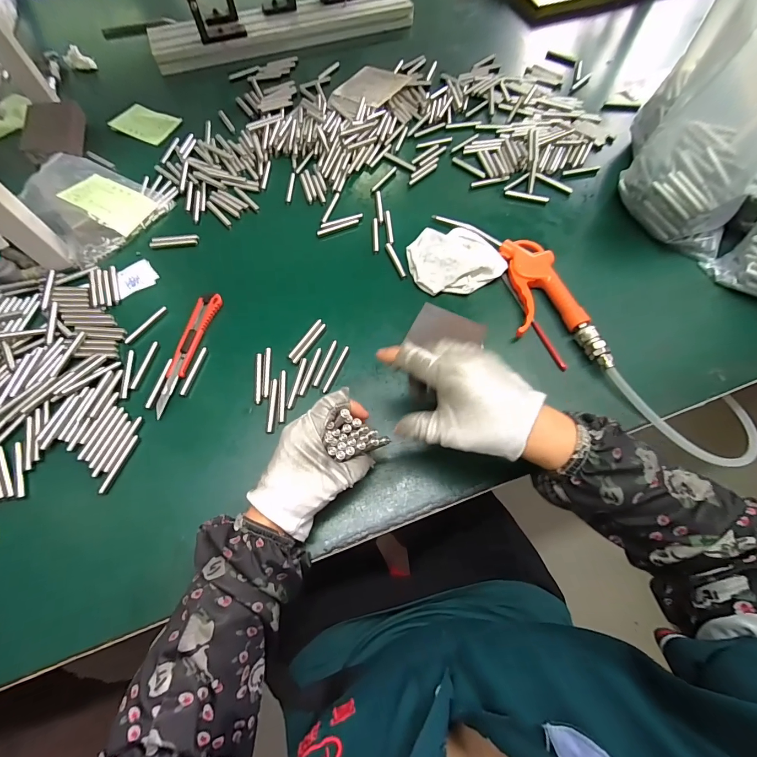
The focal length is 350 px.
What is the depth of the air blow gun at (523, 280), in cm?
42.1
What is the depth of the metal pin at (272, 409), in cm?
36.8
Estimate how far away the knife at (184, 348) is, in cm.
39.5
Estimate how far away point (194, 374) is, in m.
0.382
